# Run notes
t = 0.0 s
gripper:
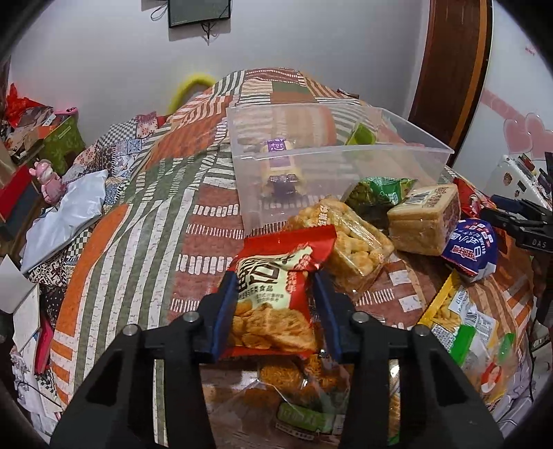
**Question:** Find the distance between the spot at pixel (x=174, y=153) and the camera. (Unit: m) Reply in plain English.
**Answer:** The photo places the spot at pixel (x=174, y=153) at a depth of 0.324 m.

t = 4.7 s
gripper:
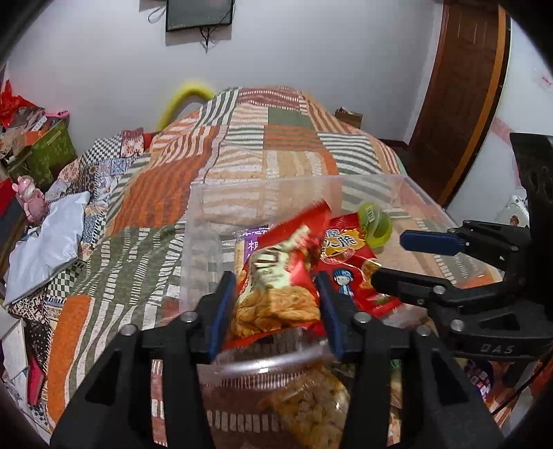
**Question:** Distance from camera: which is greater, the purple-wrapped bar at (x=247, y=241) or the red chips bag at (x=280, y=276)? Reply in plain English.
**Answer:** Between the purple-wrapped bar at (x=247, y=241) and the red chips bag at (x=280, y=276), the more distant from the lens is the purple-wrapped bar.

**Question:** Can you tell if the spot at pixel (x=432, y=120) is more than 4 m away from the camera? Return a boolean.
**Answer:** False

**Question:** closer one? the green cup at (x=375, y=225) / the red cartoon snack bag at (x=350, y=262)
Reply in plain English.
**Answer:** Between the green cup at (x=375, y=225) and the red cartoon snack bag at (x=350, y=262), the one more in the foreground is the red cartoon snack bag.

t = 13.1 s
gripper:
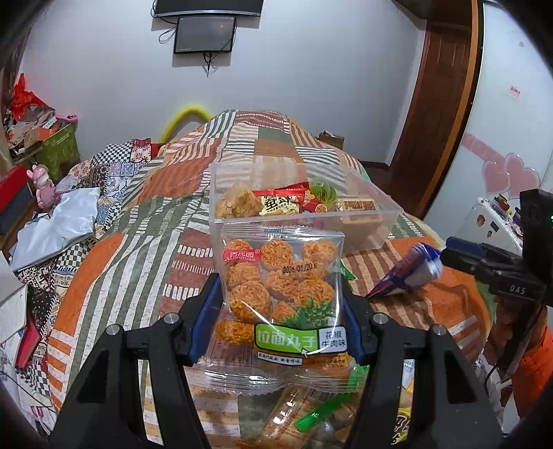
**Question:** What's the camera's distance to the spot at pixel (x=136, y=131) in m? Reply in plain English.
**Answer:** In camera coordinates, the spot at pixel (x=136, y=131) has a depth of 1.238 m.

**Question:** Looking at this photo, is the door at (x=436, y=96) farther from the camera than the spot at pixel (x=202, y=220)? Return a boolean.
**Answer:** True

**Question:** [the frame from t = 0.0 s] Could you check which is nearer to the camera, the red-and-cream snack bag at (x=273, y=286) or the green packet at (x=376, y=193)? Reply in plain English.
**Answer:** Between the green packet at (x=376, y=193) and the red-and-cream snack bag at (x=273, y=286), the nearer to the camera turns out to be the red-and-cream snack bag.

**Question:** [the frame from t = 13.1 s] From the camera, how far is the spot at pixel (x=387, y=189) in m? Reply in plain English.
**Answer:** The z-distance from the camera to the spot at pixel (x=387, y=189) is 2.026 m.

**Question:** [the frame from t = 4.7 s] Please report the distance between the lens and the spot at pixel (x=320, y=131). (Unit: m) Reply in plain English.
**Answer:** The spot at pixel (x=320, y=131) appears at a camera distance of 0.453 m.

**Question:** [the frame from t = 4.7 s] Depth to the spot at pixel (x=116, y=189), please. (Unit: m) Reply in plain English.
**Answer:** The z-distance from the camera to the spot at pixel (x=116, y=189) is 0.422 m.

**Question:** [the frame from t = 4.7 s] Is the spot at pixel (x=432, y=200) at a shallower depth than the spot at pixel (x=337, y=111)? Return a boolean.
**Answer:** True

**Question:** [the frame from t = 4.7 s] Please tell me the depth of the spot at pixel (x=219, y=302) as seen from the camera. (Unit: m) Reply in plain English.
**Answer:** The scene depth at the spot at pixel (x=219, y=302) is 0.091 m.

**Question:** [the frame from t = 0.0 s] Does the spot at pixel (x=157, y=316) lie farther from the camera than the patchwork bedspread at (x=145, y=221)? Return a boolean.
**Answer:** False

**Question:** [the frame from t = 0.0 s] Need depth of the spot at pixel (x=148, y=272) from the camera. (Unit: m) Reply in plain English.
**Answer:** The estimated depth of the spot at pixel (x=148, y=272) from the camera is 0.161 m.

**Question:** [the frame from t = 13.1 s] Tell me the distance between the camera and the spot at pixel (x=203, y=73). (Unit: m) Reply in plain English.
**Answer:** Relative to the camera, the spot at pixel (x=203, y=73) sits at a depth of 1.162 m.

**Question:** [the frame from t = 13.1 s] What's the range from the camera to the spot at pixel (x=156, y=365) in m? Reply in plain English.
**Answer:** The scene depth at the spot at pixel (x=156, y=365) is 0.047 m.

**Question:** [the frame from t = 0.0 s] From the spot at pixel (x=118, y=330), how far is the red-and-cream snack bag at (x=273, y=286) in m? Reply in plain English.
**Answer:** distance from the spot at pixel (x=118, y=330) to the red-and-cream snack bag at (x=273, y=286) is roughly 0.140 m

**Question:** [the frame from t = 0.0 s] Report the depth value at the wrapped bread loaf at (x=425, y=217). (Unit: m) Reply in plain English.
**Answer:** The camera is separated from the wrapped bread loaf at (x=425, y=217) by 0.135 m.

